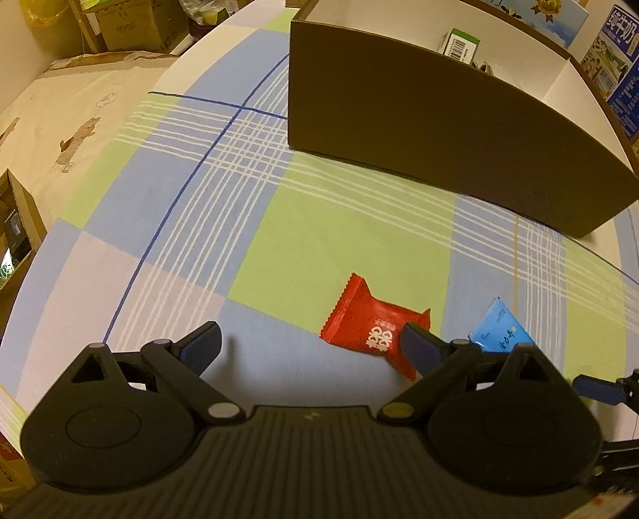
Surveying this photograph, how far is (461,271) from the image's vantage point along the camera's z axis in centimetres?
21.1

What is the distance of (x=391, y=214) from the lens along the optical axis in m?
0.226

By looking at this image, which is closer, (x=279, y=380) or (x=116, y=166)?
(x=279, y=380)

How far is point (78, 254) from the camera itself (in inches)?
7.47

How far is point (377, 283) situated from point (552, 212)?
198 millimetres

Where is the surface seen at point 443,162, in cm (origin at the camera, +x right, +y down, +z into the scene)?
(10.4, -7.2, 21.2)

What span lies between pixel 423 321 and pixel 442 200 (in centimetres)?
11.5

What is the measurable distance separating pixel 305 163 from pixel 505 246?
190 mm

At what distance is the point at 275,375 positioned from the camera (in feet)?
0.569

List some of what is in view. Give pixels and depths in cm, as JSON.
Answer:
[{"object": "green-and-white carton", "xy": [459, 44], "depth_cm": 20.2}]

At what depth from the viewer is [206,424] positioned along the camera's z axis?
0.185 feet

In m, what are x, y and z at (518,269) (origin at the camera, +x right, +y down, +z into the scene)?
(0.182, 0.014, 0.216)

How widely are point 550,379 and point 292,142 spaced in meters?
0.232

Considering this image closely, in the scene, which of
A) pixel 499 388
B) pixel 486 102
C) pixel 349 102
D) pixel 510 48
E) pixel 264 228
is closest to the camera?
pixel 499 388

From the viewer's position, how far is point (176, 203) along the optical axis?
0.215 meters

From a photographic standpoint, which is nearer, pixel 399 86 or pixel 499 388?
pixel 499 388

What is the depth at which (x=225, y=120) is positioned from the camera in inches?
9.95

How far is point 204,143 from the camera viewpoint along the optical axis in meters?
0.241
